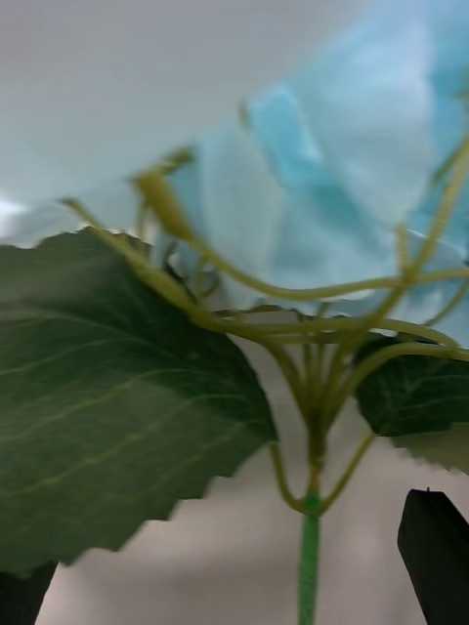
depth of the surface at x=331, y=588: 12.7 cm
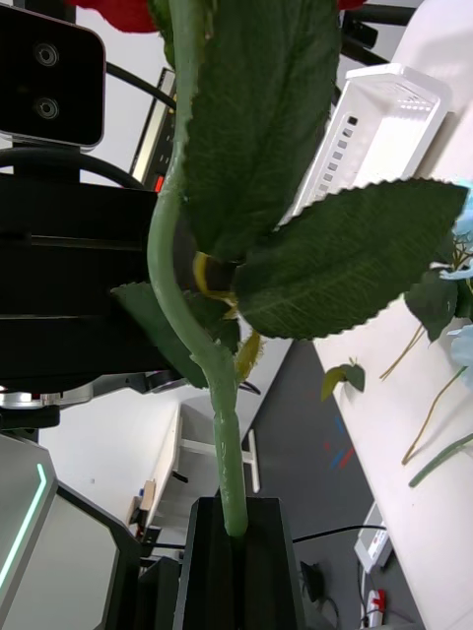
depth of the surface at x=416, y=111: 70.3 cm
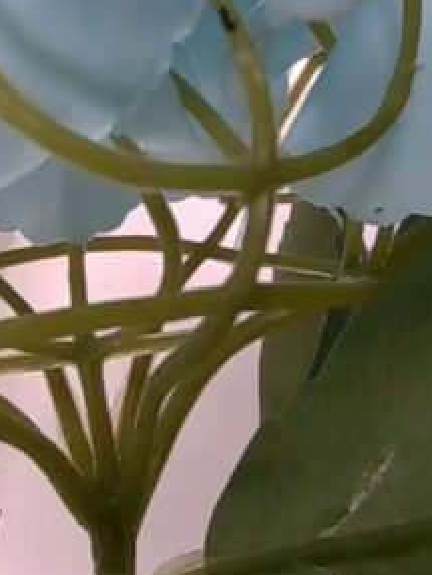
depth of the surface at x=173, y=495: 25.7 cm
